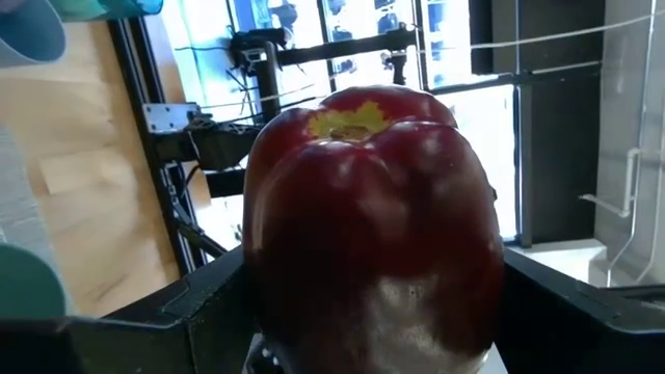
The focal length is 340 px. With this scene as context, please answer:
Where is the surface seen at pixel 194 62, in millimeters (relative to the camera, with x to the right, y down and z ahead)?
(-1063, -964, 2525)

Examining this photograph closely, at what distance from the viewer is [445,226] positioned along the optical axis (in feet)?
0.232

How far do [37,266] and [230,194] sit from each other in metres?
0.608

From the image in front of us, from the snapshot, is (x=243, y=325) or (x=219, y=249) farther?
(x=219, y=249)

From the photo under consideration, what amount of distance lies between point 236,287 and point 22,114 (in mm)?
491

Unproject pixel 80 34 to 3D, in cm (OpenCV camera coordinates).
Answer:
(-38.1, -23.3, 49.7)

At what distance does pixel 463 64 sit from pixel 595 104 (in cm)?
123.0

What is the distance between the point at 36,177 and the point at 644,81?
351.8 centimetres

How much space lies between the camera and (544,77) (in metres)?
2.993

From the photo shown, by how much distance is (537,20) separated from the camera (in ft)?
9.375

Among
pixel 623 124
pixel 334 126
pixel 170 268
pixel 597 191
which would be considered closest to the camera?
pixel 334 126

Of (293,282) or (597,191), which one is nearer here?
(293,282)

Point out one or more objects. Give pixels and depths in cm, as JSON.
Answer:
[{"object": "apple", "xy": [375, 229], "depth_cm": 6.8}]

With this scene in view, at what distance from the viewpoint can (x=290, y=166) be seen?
7.4 centimetres

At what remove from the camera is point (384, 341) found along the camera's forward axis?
0.074 meters

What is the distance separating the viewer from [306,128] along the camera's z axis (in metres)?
0.086

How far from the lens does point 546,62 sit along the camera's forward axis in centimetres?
296.4

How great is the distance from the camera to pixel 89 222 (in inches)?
18.68
